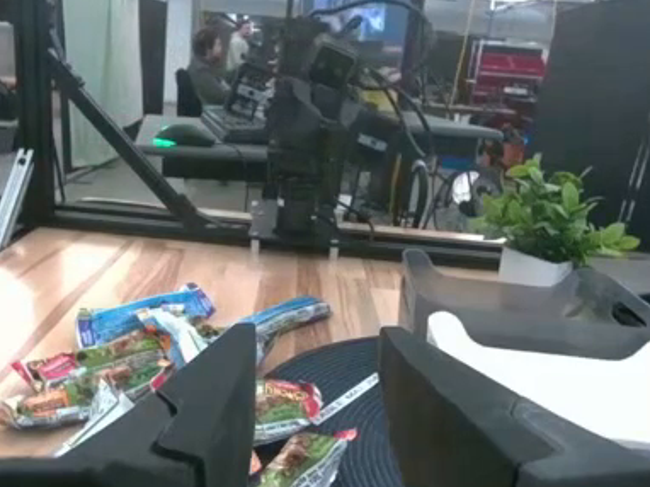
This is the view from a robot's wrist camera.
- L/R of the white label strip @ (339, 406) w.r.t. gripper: Right
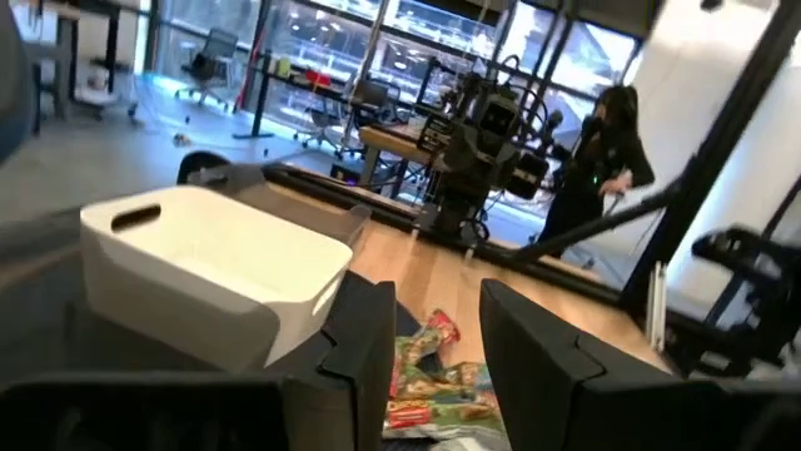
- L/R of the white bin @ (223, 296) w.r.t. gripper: Left
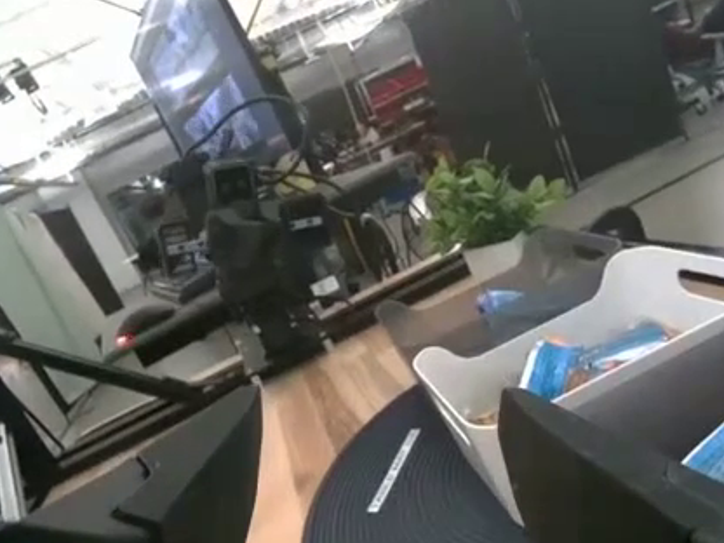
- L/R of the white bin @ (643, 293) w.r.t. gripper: Right
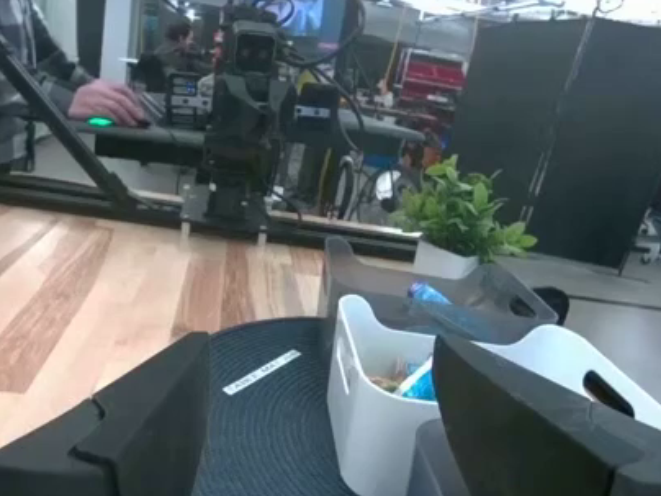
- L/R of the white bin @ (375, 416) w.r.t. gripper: Right
